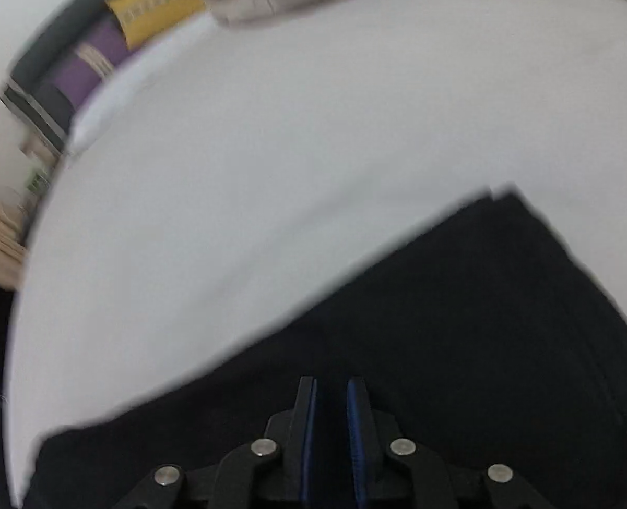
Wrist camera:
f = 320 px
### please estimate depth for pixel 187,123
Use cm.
36.5

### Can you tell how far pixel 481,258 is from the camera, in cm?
13.4

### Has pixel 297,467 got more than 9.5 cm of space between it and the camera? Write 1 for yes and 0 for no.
0

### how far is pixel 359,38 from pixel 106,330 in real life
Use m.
0.386

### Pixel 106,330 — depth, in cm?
22.9

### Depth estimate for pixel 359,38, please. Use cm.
30.1

